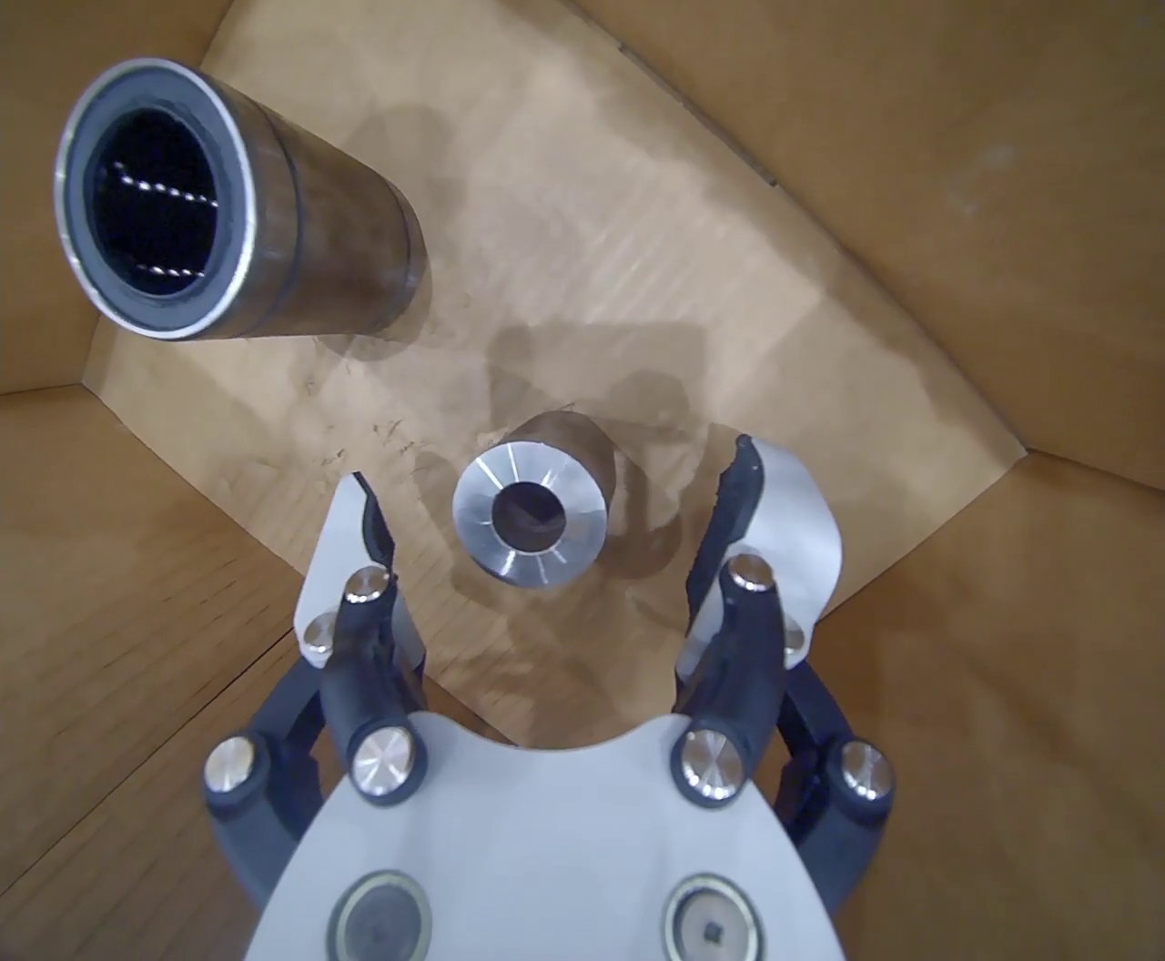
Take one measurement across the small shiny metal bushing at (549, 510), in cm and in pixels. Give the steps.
True span ≈ 3.5 cm
Edge pixels: (500, 442), (589, 566)
Span in pixels = √((589 − 500)² + (566 − 442)²) = 153 px
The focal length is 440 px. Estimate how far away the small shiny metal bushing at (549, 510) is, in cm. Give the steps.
Distance = focal length × true span / span in pixels = 440 × 3.5 / 153 = 10.1 cm
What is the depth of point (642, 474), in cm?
14.7
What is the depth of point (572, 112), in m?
0.119
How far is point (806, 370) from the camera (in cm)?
13.0
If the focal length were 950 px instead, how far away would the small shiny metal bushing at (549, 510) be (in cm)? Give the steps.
Distance = focal length × true span / span in pixels = 950 × 3.5 / 153 = 21.7 cm
